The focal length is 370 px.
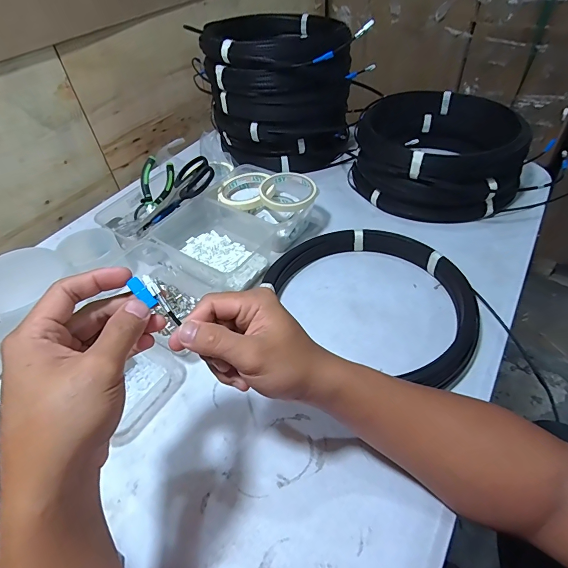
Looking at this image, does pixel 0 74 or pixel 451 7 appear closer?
pixel 0 74

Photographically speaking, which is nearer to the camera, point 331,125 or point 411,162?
point 411,162

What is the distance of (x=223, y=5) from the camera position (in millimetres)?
949

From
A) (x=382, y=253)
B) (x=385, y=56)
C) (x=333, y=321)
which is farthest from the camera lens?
(x=385, y=56)

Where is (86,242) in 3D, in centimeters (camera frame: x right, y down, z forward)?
(-31.3, -6.6, 58.2)

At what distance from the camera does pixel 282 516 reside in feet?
1.170

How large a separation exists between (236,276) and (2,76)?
1.796ft

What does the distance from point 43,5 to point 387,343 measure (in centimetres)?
80.7

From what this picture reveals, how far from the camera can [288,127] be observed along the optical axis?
686mm

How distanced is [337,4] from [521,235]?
109.3cm

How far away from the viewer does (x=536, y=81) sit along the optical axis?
3.438 feet

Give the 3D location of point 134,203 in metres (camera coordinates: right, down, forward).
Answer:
(-0.260, -0.141, 0.639)

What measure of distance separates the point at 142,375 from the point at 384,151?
1.627 feet

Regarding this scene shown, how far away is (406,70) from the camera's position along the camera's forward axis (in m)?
1.232

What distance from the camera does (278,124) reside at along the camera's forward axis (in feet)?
2.235

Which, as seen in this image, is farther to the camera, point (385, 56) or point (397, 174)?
point (385, 56)

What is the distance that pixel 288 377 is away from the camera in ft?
0.899

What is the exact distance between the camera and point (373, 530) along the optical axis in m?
0.340

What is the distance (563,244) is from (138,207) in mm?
1407

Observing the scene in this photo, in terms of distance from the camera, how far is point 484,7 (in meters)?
1.017

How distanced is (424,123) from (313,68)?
283 millimetres

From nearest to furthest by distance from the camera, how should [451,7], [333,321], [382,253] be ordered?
[333,321] → [382,253] → [451,7]

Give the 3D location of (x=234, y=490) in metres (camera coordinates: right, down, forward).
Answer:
(-0.050, 0.211, 0.377)
